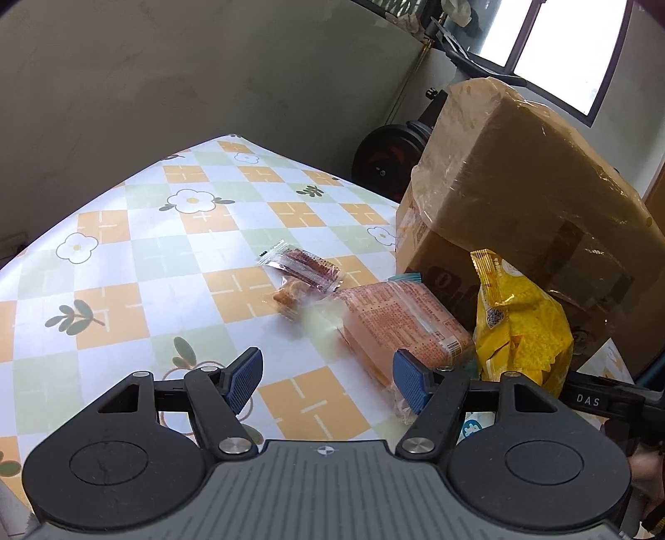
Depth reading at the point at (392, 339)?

20.1 cm

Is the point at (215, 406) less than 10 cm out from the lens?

yes

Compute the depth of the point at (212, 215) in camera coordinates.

31.0 cm

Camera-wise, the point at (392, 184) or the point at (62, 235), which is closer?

the point at (62, 235)

